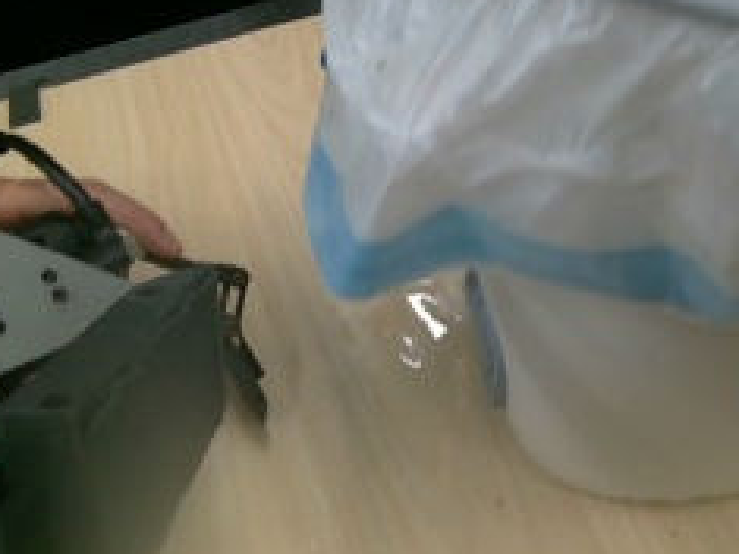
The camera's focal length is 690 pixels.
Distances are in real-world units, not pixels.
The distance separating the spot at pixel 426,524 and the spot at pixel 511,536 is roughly four centimetres.
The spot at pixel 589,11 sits eleven centimetres from the camera.
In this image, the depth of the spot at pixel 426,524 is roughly twenty-nine centimetres.
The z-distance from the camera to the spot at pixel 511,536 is twenty-nine centimetres.
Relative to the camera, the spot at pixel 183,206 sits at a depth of forty-three centimetres.
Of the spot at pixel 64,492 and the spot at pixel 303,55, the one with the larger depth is the spot at pixel 303,55.
